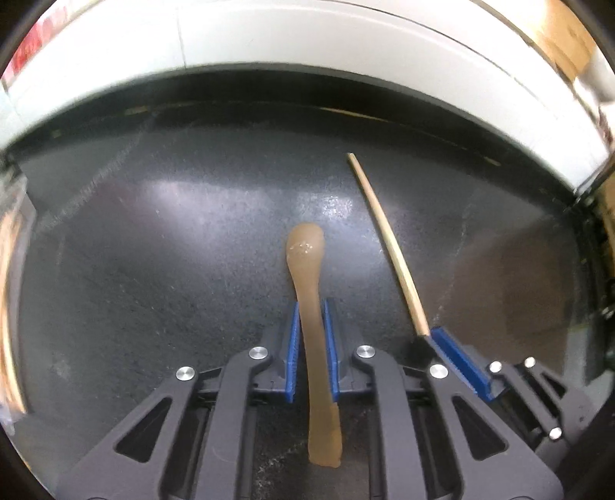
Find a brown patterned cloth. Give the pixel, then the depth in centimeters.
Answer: I don't see the brown patterned cloth anywhere in the frame.
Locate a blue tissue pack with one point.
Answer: I can't find the blue tissue pack in this picture.
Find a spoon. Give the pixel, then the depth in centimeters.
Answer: 308,269, 13.0 centimetres
